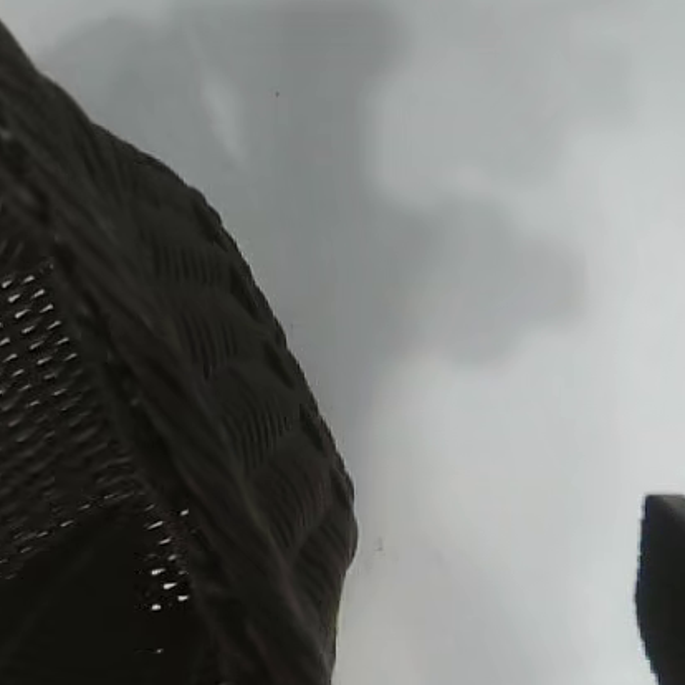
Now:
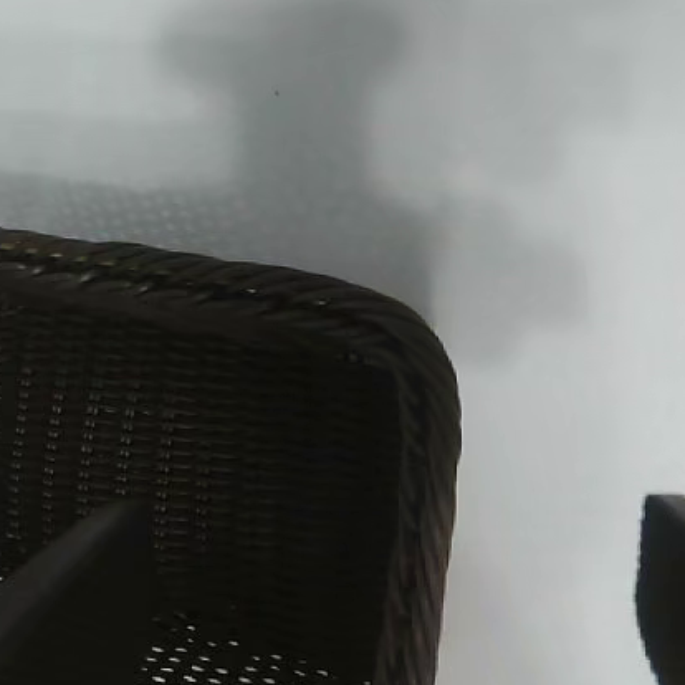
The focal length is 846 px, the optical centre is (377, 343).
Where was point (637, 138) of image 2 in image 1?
[636, 137]
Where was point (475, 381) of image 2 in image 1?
[474, 382]
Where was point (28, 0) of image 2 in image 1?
[24, 2]
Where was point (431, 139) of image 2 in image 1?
[428, 140]
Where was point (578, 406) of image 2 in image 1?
[577, 406]
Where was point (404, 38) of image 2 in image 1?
[401, 39]
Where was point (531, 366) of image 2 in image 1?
[531, 366]
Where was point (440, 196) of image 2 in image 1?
[439, 196]
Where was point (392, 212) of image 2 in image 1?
[390, 213]
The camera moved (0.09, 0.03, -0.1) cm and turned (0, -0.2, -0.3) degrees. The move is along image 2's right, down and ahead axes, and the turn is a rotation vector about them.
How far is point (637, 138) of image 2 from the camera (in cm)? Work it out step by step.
Same point in image 1: (636, 137)
Lens distortion: small
Without the rotation = (636, 137) rotated by (0, 0.2, 0.3) degrees = (640, 138)
Parallax in x = 640 − 637 = 3 px, too small to triangulate
Depth ≈ 31.6 cm
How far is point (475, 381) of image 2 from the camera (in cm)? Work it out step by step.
Same point in image 1: (474, 382)
Lens distortion: small
Without the rotation = (474, 382) rotated by (0, 0.2, 0.3) degrees = (477, 383)
Parallax in x = 477 − 475 = 2 px, too small to triangulate
Depth ≈ 33.1 cm
